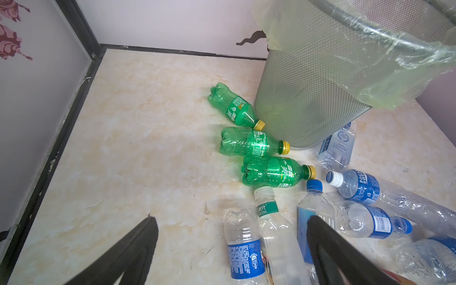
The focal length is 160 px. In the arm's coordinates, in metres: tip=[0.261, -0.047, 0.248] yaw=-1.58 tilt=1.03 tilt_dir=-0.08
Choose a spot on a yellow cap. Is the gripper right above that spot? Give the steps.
Yellow cap: pixel (260, 125)
Spot straight below the gripper: (213, 238)
Error right in the image ≈ 0.102 m
Error up in the image ≈ 0.218 m
Image right, in the arm's axes = (cos(yaw), sin(yaw)) = (cos(-1.58), sin(-1.58)) = (-0.009, -1.000)
Image up, in the arm's axes = (-sin(yaw), cos(yaw)) = (1.000, -0.009)
Move = error right · image right + error up · image up = 0.102 · (-0.009, -1.000) + 0.218 · (1.000, -0.009) = (0.217, -0.104) m
New position = tip + move = (0.261, -0.047) + (0.217, -0.104) = (0.478, -0.151) m
Length of the move = √(0.217² + (-0.104)²) = 0.241 m
Lined up (within 0.02 m)? 0.241 ≥ 0.02, so no
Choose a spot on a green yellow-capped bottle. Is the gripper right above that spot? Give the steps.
Green yellow-capped bottle: pixel (244, 141)
Spot straight below the gripper: (213, 238)
Error right in the image ≈ 0.057 m
Error up in the image ≈ 0.166 m
Image right, in the arm's axes = (cos(yaw), sin(yaw)) = (cos(-1.58), sin(-1.58)) = (-0.009, -1.000)
Image up, in the arm's axes = (-sin(yaw), cos(yaw)) = (1.000, -0.009)
Move = error right · image right + error up · image up = 0.057 · (-0.009, -1.000) + 0.166 · (1.000, -0.009) = (0.165, -0.058) m
New position = tip + move = (0.261, -0.047) + (0.165, -0.058) = (0.426, -0.105) m
Length of the move = √(0.165² + (-0.058)²) = 0.175 m
Lined up (within 0.02 m)? 0.175 ≥ 0.02, so no
